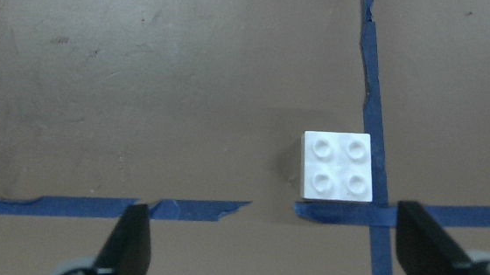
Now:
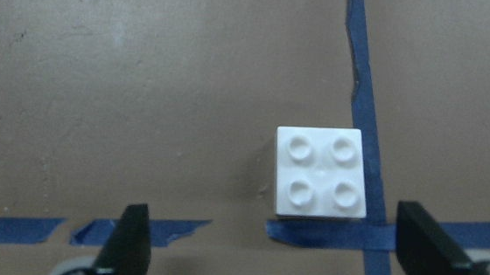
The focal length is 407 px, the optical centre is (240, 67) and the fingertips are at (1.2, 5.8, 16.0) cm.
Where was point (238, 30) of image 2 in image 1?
[271, 48]
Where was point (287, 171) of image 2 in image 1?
[312, 166]
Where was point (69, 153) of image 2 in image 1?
[139, 148]
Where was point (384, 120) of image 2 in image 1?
[389, 124]
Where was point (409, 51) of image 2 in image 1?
[411, 67]
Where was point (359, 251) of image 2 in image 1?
[366, 227]
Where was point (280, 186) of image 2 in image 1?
[307, 177]
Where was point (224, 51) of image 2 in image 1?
[260, 66]
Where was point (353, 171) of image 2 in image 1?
[364, 166]
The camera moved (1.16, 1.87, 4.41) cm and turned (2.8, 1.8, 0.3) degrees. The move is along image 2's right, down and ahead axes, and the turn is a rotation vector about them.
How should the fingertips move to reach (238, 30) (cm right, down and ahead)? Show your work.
Same point in image 1: (271, 48)
Lens distortion: small
Corrected for the turn = (271, 48) rotated by (-2.8, -1.8, -0.3) degrees = (258, 68)
Parallax in y = 68 - 30 = 38 px
Pixels from centre = 68 - 67 = 1 px
Depth = (focal length * move down - pixels from centre * move ahead) / parallax = (407 * 1.87 - 1 * 4.41) / 38 = (761.09 - 4.41) / 38 = 756.68 / 38 = 19.9 cm
Right of the camera = (x - centre x) * depth / focal length = (238 - 240) * 19.9 / 407 = -0.1 cm
Down from the camera = (y - centre y) * depth / focal length = (30 - 67) * 19.9 / 407 = -1.8 cm
From the fingertips = (right, down, depth) - fingertips = (-0.1, -1.8, 19.9) - (1.2, 5.8, 16.0) = (-1.3, -7.6, 3.9) cm
Is that point where the fingertips would close? no
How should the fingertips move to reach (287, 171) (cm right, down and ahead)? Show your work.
Same point in image 1: (312, 166)
Lens distortion: small
Corrected for the turn = (312, 166) rotated by (-2.8, -1.8, -0.3) degrees = (300, 186)
Parallax in y = 186 - 171 = 15 px
Pixels from centre = 186 - 67 = 119 px
Depth = (focal length * move down - pixels from centre * move ahead) / parallax = (407 * 1.87 - 119 * 4.41) / 15 = (761.09 - 524.79) / 15 = 236.3 / 15 = 15.8 cm
Right of the camera = (x - centre x) * depth / focal length = (287 - 240) * 15.8 / 407 = 1.8 cm
Down from the camera = (y - centre y) * depth / focal length = (171 - 67) * 15.8 / 407 = 4.0 cm
From the fingertips = (right, down, depth) - fingertips = (1.8, 4.0, 15.8) - (1.2, 5.8, 16.0) = (0.6, -1.8, -0.2) cm
Is that point where the fingertips would close? maybe
